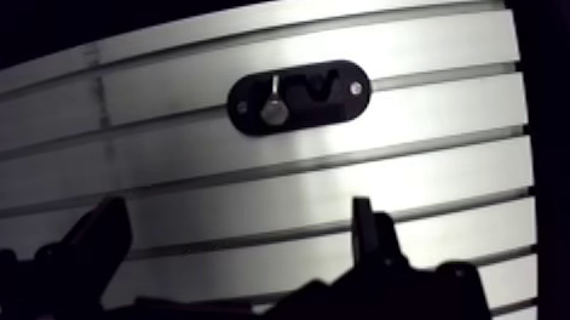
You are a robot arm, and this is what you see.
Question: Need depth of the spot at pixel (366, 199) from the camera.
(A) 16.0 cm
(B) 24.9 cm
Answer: (A) 16.0 cm

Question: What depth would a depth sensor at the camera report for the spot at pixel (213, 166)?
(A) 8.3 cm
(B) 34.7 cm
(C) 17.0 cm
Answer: (B) 34.7 cm

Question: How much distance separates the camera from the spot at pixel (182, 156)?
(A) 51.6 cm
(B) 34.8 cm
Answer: (B) 34.8 cm

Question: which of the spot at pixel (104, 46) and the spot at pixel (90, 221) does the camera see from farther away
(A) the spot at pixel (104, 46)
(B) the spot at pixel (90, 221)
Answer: (A) the spot at pixel (104, 46)

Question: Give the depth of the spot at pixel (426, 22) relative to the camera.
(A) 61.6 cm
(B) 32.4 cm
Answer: (B) 32.4 cm

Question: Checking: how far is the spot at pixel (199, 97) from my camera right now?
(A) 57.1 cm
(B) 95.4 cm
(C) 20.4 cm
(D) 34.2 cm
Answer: (D) 34.2 cm

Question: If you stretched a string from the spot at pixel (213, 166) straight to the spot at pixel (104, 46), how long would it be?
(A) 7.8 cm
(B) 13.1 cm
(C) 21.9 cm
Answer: (B) 13.1 cm

